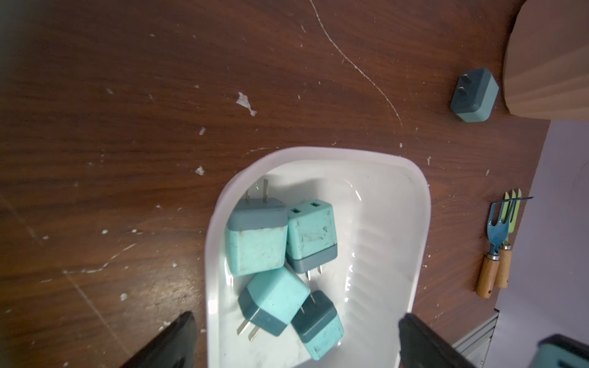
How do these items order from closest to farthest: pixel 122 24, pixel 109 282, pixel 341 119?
pixel 122 24
pixel 109 282
pixel 341 119

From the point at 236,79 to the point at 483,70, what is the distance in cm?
26.9

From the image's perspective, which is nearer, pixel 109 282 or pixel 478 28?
pixel 109 282

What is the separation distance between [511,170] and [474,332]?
333 millimetres

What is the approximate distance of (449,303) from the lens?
0.361 meters

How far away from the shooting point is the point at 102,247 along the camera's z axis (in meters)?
0.122

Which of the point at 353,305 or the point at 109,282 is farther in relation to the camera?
the point at 353,305

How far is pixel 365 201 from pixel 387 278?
0.068 meters

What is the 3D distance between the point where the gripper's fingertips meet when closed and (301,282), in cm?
7.1

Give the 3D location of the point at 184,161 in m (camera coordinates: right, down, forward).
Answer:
(-0.070, -0.017, 0.133)

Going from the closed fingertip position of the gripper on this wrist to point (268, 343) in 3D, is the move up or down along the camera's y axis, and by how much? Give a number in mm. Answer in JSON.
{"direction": "down", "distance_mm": 86}

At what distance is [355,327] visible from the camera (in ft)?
0.719

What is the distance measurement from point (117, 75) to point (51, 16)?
29 millimetres

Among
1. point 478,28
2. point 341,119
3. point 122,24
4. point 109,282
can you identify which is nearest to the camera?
point 122,24

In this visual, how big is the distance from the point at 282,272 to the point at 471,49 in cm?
33.5

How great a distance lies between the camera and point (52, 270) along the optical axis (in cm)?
11.4

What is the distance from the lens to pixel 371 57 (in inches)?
7.46

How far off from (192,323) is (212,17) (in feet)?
0.511

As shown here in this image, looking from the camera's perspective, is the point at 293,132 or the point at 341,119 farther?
the point at 341,119

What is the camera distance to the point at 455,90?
25.3 centimetres

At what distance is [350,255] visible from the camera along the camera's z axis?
21.9cm

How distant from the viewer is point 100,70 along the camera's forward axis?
107mm

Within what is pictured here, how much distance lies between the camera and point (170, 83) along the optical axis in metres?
0.121

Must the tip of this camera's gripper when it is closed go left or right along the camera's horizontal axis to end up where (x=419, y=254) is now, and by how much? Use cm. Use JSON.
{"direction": "right", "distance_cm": 9.8}

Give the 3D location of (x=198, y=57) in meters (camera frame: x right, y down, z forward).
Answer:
(-0.058, -0.076, 0.126)

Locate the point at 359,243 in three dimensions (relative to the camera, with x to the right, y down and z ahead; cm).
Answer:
(6.7, 5.2, 21.1)

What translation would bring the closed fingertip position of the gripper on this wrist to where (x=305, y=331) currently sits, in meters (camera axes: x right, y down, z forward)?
(0.010, 0.063, 0.081)
